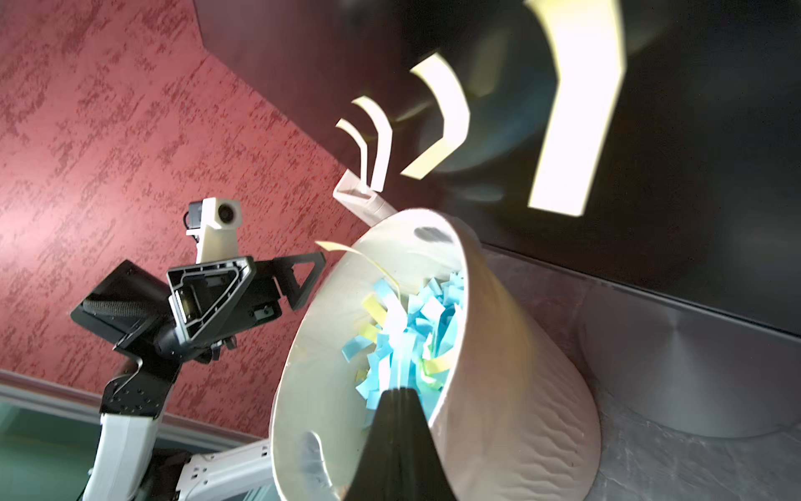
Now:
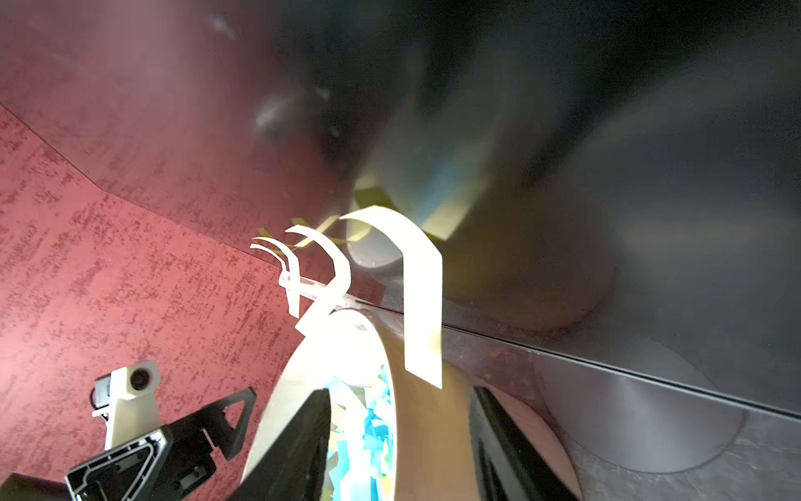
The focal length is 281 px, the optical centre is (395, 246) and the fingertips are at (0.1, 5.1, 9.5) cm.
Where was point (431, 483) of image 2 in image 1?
[490, 358]
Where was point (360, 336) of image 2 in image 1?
[417, 243]
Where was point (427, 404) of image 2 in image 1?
[493, 297]
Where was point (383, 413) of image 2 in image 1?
[432, 312]
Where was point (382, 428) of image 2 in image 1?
[425, 326]
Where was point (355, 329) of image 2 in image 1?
[415, 235]
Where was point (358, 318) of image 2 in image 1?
[428, 219]
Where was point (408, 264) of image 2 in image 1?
[567, 89]
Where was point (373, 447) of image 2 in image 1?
[416, 338]
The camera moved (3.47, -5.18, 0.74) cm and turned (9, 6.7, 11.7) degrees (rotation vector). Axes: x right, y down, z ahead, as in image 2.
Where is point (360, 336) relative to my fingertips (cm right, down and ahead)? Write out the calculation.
Same point in image 1: (417, 243)
Lens distortion: small, but non-square pixels can throw off triangulation
Estimated depth: about 35.0 cm
Right of the camera: about -4.4 cm
Down from the camera: about 10.4 cm
From the fingertips = (right, down, depth) - fingertips = (-4.4, 10.4, 35.0) - (0.1, 5.1, 9.5) = (-4.5, 5.3, 25.5) cm
Would closing now pinch that exact spot? no
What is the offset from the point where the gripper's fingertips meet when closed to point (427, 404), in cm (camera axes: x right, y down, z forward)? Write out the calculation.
Same point in image 1: (493, 297)
Lens distortion: small, but non-square pixels can throw off triangulation
Estimated depth: about 20.7 cm
Right of the camera: about 2.4 cm
Down from the camera: about 10.8 cm
From the fingertips = (right, down, depth) - fingertips = (2.4, 10.8, 20.7) - (0.1, 5.1, 9.5) = (2.3, 5.7, 11.2) cm
Would closing now pinch that exact spot? no
